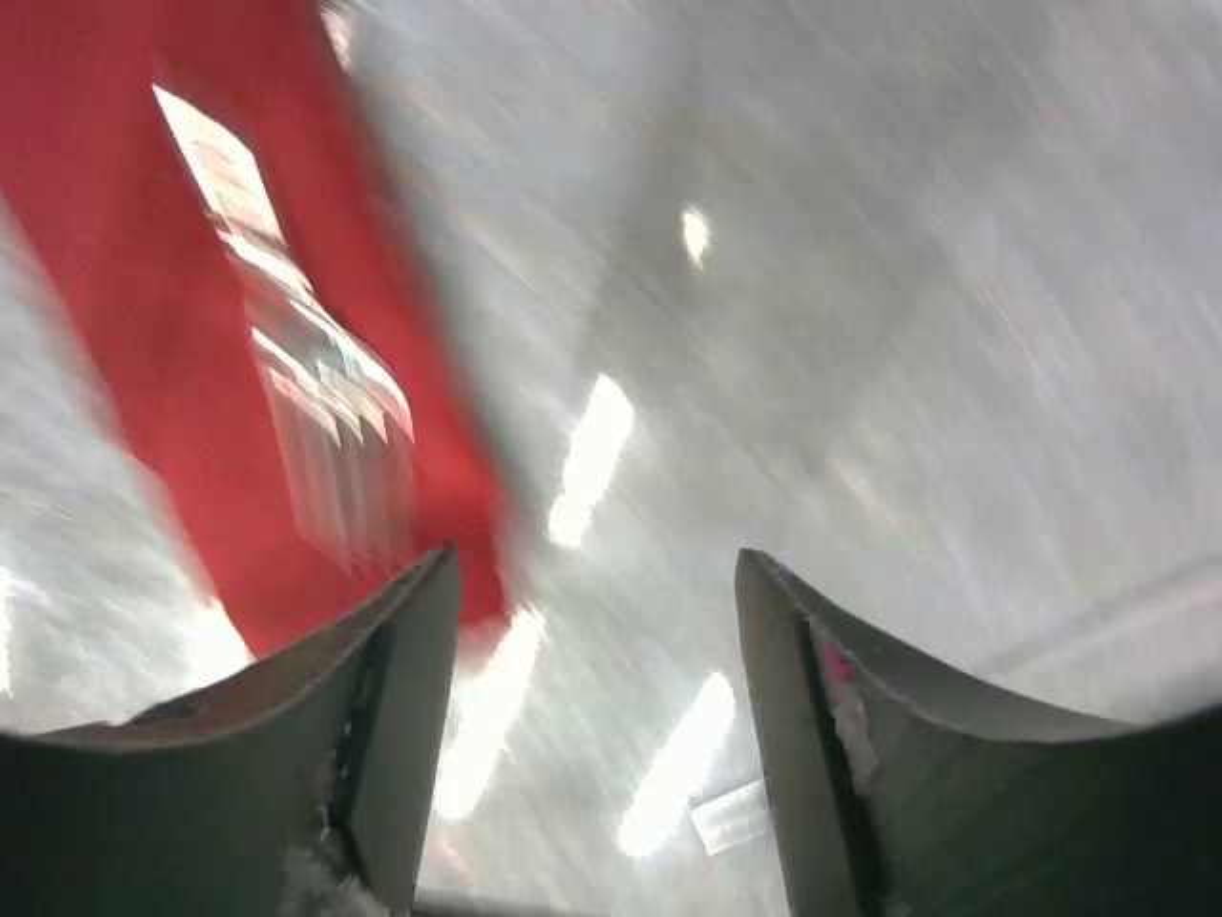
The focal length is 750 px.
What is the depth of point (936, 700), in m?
0.07
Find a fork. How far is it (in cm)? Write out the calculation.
Pixel: (340, 415)
Edge pixels: (247, 148), (386, 569)
Size in pixels = sqrt((386 - 247)**2 + (569 - 148)**2) = 443 px
True size ~ 12.7 cm
Depth = focal length * true size / size in pixels = 750 * 12.7 / 443 = 21.5 cm
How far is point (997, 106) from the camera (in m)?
0.18
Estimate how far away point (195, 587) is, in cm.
24.5
